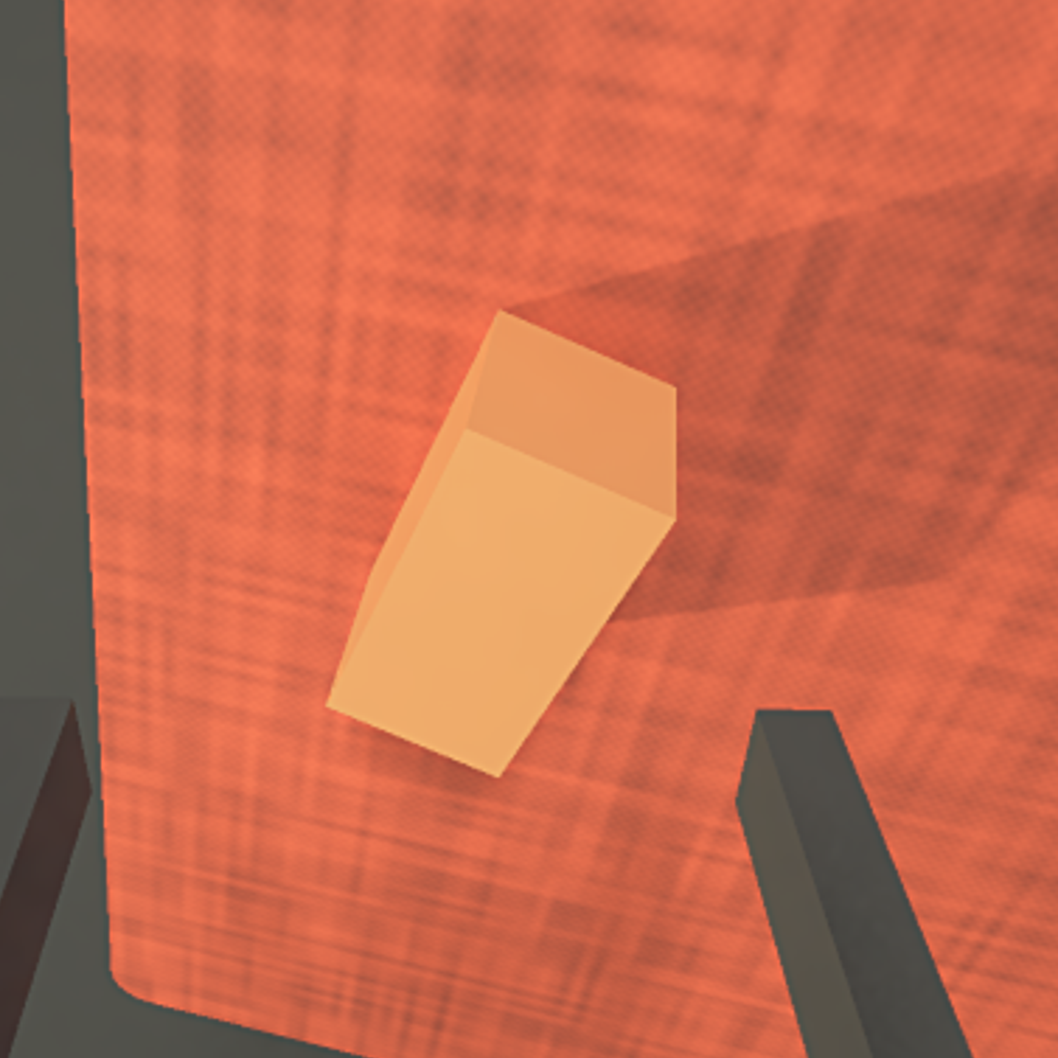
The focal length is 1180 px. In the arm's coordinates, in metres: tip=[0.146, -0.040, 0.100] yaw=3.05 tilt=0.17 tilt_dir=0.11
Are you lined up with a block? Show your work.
Block: pixel (512, 545)
Where the gripper would land: (461, 552)
Error right in the image ≈ 0.007 m
Error up in the image ≈ 0.002 m
Image right, in the arm's axes = (cos(yaw), sin(yaw)) = (cos(3.05), sin(3.05)) = (-0.996, 0.091)
Image up, in the arm's axes = (-sin(yaw), cos(yaw)) = (-0.091, -0.996)
Move = error right * image right + error up * image up = 0.007 * (-0.996, 0.091) + 0.002 * (-0.091, -0.996) = (-0.007, -0.001) m
Target = tip + move = (0.146, -0.040) + (-0.007, -0.001) = (0.139, -0.041) m
Length of the move = sqrt((-0.007)^2 + (-0.001)^2) = 0.007 m
Lined up (within 0.02 m)? 0.007 < 0.02, so yes
